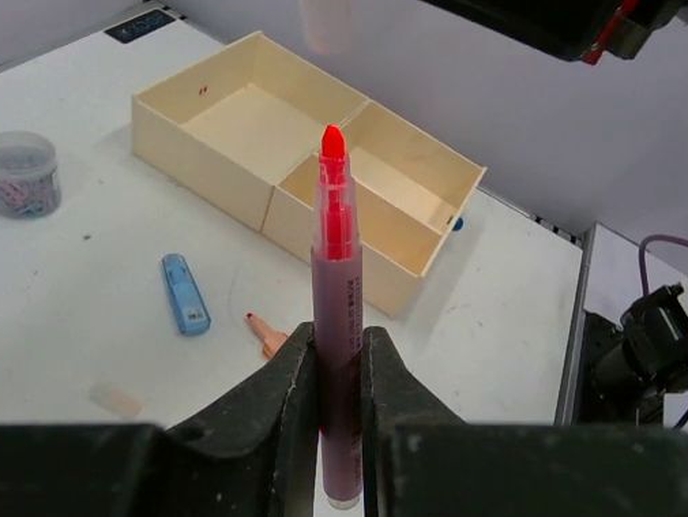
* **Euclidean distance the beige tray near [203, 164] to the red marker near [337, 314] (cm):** 45
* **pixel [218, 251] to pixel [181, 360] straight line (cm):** 13
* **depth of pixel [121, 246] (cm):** 50
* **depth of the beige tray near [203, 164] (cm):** 54
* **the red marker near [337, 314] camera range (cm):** 12
